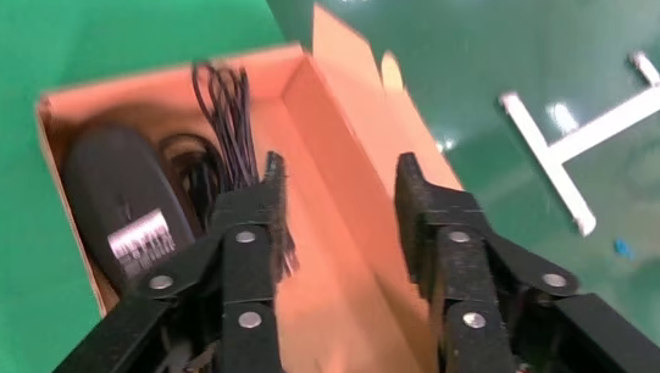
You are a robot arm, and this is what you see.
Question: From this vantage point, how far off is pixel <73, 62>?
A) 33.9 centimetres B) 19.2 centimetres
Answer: A

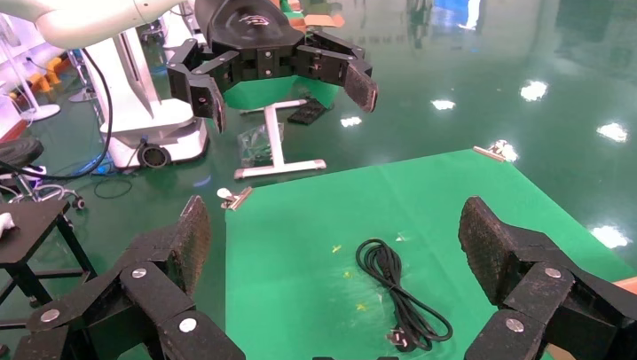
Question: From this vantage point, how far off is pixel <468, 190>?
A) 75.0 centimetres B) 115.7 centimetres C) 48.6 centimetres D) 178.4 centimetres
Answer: A

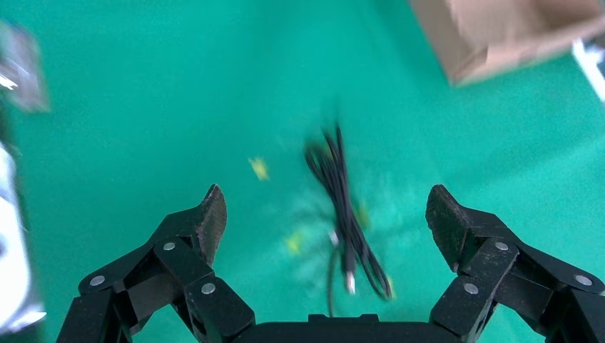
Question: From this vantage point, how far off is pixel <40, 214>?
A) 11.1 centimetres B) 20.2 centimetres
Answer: B

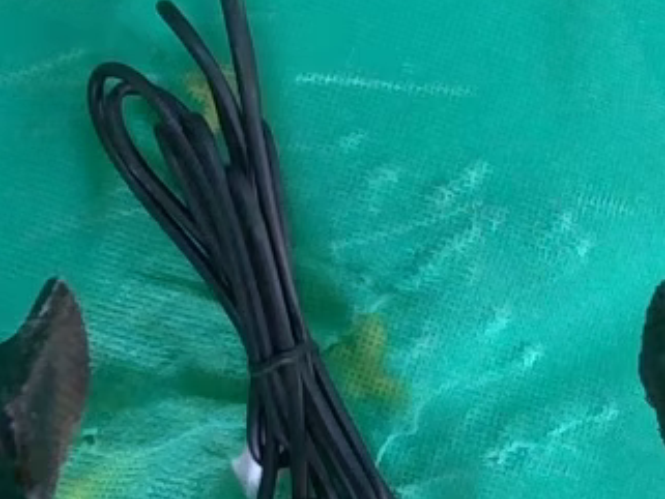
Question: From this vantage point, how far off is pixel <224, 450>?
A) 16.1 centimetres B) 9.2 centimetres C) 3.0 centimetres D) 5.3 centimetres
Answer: A

